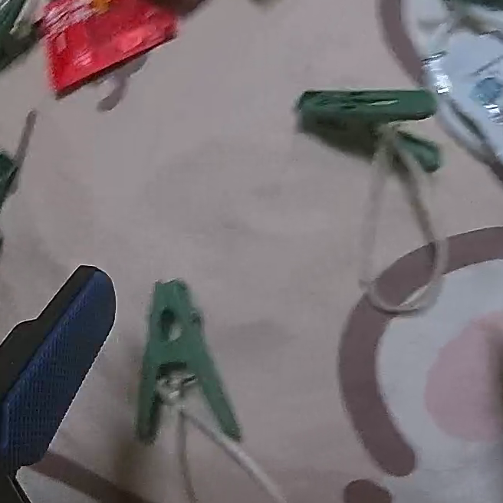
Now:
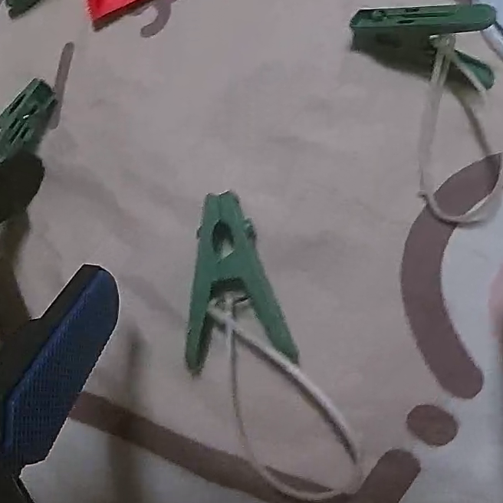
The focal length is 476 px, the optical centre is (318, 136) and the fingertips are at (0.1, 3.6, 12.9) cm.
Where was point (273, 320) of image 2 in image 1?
[217, 399]
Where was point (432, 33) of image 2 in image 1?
[372, 121]
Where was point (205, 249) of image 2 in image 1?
[154, 333]
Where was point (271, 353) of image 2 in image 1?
[213, 431]
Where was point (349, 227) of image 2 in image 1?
[291, 312]
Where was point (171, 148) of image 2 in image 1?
[124, 226]
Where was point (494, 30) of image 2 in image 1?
[444, 106]
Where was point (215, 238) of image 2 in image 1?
[163, 323]
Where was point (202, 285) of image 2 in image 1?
[151, 365]
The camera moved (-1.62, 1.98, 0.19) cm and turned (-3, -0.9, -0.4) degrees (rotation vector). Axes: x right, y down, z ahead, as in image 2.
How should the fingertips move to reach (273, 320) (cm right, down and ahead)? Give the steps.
Match in image 1: (217, 399)
Lens distortion: too large to triangulate
Estimated depth ≈ 12.3 cm
Right of the camera ≈ -1.2 cm
Down from the camera ≈ 5.0 cm
Offset = (right, down, depth) - fingertips = (-1.2, 5.0, 12.3) - (0.1, 3.6, 12.9) = (-1.3, 1.4, -0.6) cm
Between the fingers? maybe
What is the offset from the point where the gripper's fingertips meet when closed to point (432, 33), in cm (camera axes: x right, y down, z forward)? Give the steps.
Match in image 1: (372, 121)
Lens distortion: too large to triangulate
Estimated depth ≈ 14.6 cm
Right of the camera ≈ 3.6 cm
Down from the camera ≈ -3.3 cm
Offset = (right, down, depth) - fingertips = (3.6, -3.3, 14.6) - (0.1, 3.6, 12.9) = (3.5, -6.9, 1.7) cm
Between the fingers? no
